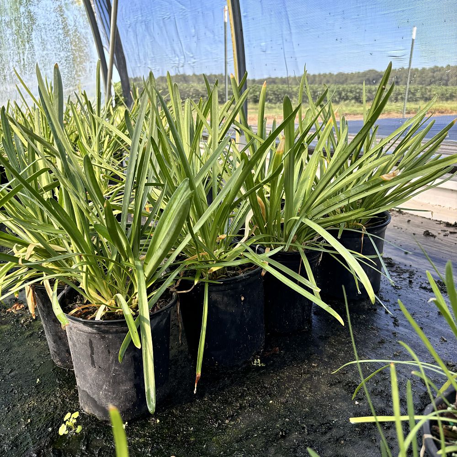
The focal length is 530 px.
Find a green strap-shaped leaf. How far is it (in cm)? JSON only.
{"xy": [146, 337], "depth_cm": 73.0}
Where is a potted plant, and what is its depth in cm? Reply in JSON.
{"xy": [218, 236], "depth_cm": 92.7}
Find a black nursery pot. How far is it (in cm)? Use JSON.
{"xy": [107, 365], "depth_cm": 82.5}
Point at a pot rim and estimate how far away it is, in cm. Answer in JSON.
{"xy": [119, 321], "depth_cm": 80.3}
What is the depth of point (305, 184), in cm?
96.3
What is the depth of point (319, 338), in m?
1.039
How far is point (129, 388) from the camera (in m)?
0.837
